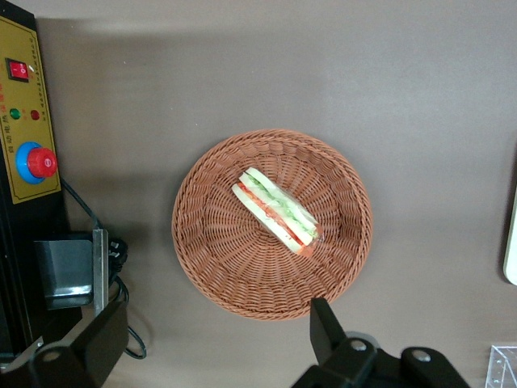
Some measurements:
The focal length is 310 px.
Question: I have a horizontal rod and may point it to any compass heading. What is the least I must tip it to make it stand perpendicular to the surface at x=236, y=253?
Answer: About 88 deg

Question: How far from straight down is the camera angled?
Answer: About 12 deg

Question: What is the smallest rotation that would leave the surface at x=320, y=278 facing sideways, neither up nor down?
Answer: About 36 deg

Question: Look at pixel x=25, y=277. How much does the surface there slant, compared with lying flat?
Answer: About 84 deg

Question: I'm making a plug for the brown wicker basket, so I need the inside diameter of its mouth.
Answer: About 10.8 inches

